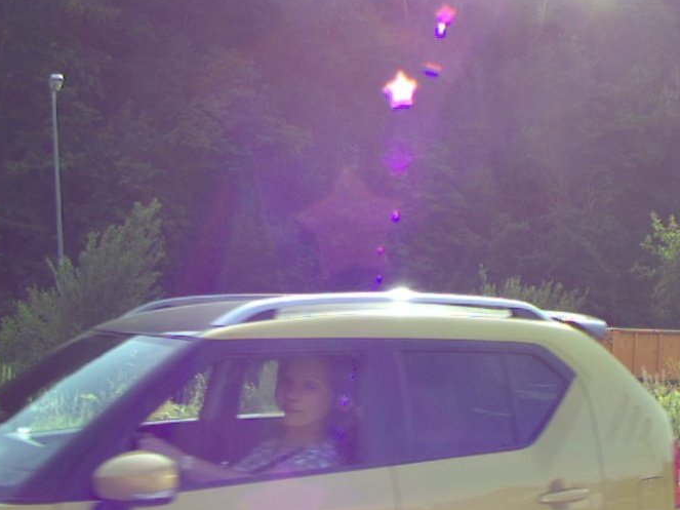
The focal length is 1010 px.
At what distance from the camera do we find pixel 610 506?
11.3 feet

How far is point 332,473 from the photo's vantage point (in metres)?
3.01

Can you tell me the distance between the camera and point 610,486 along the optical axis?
3442 mm

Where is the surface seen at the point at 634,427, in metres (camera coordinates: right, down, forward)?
(1.30, 0.73, 4.38)

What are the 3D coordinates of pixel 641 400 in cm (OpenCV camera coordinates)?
(134, 62, 439)

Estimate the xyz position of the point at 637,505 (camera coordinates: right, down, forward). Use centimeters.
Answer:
(106, 86, 350)

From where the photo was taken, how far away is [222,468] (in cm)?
301

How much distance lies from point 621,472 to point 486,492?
599 millimetres

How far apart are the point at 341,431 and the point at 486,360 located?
871 millimetres

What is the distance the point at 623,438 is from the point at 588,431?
0.14 meters

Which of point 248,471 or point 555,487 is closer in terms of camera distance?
point 248,471

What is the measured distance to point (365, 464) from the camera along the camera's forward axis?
3.03 metres

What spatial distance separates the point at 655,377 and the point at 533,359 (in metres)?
0.70

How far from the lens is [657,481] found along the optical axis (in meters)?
3.60

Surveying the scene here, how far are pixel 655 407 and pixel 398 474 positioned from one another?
1.63m

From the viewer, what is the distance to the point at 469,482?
3.19 meters

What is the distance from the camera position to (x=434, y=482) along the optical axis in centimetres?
313

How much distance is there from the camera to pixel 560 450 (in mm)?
3426

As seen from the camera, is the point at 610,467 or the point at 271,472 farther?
the point at 610,467

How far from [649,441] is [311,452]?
140 centimetres
